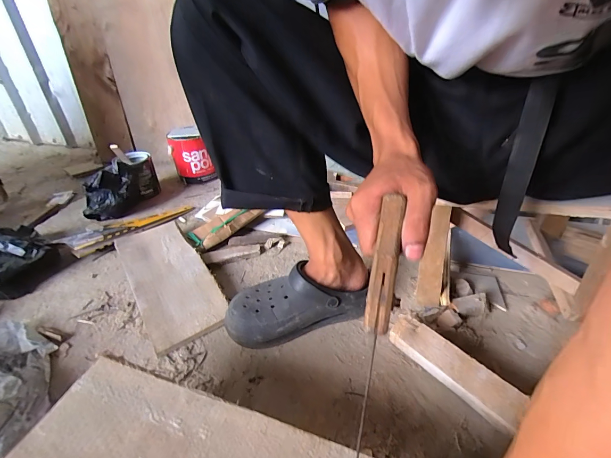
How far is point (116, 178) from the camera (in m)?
0.867
